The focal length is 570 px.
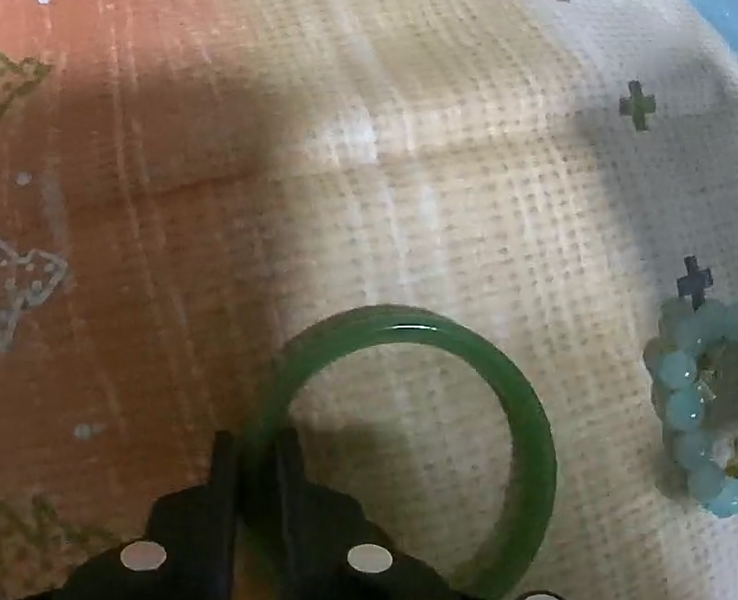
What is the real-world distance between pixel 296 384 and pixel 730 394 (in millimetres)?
126

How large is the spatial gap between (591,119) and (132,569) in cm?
16.2

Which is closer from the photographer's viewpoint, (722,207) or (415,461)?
(415,461)

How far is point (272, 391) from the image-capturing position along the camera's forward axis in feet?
0.383

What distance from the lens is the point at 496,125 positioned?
0.147 m

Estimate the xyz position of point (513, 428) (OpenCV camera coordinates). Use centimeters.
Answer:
(3.5, 2.9, 12.7)

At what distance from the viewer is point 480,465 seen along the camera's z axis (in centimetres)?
12.3

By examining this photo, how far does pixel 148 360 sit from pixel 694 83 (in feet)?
0.659

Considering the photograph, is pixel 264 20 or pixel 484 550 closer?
pixel 484 550

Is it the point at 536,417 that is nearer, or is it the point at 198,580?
the point at 198,580

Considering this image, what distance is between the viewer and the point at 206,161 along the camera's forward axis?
129 millimetres

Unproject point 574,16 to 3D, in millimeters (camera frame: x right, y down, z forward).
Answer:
(75, -95, 168)

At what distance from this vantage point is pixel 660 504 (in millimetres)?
129

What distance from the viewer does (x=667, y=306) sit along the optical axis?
0.472ft

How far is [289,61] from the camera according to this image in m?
0.142

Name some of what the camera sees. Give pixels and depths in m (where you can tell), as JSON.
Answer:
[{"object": "green bangle", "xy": [514, 405]}, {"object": "striped cloth", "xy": [244, 29], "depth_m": 0.143}, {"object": "pale blue bead bracelet", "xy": [680, 415]}]

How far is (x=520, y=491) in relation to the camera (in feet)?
0.407

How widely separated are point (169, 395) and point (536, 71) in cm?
13.7
